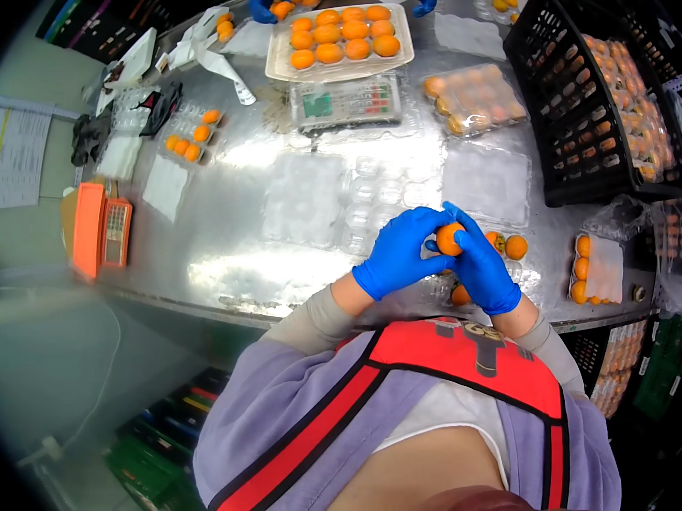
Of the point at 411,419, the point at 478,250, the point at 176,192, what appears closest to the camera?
the point at 411,419

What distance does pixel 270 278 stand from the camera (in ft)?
1.889

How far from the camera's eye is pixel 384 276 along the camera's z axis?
33.6cm

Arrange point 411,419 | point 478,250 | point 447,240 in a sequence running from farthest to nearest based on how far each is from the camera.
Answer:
point 447,240, point 478,250, point 411,419

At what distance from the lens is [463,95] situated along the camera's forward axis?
42.9cm

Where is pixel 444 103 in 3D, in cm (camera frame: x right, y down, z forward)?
(20.9, -31.2, 44.1)

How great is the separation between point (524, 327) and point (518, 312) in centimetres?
2.4

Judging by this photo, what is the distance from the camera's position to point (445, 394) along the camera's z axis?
0.197 metres

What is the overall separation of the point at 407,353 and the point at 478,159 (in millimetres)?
440

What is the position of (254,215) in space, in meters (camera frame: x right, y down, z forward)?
(-0.193, -0.087, 0.558)

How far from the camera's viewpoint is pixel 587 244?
1.288 ft

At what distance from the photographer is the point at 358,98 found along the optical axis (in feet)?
1.506

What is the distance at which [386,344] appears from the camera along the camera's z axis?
0.826 ft

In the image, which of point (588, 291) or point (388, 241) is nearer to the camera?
point (388, 241)

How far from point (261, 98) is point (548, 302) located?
0.848 metres

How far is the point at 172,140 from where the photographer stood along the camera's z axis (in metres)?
0.582

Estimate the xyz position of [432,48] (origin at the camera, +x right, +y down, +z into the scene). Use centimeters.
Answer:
(21.4, -50.1, 46.0)

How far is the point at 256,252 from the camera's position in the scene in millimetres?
572

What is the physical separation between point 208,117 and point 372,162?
44.8 cm

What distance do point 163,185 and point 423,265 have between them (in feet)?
2.324

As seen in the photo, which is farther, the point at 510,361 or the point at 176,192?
the point at 176,192

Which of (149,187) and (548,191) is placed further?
(149,187)

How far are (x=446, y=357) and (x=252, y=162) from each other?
54.8 cm
